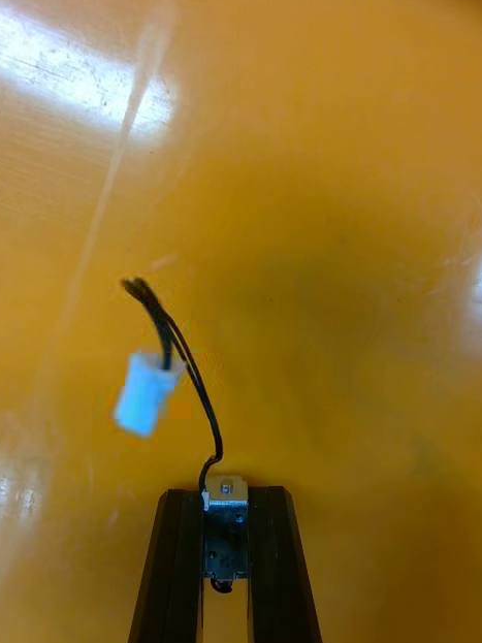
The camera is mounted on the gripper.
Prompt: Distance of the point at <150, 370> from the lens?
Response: 9.4 centimetres

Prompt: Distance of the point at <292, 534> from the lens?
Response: 8.7 centimetres

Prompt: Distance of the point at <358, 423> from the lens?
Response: 10.2 centimetres

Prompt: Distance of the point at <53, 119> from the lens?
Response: 7.9 centimetres

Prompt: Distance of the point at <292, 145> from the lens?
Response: 8.5 centimetres

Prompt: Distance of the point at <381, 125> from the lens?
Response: 8.5 centimetres

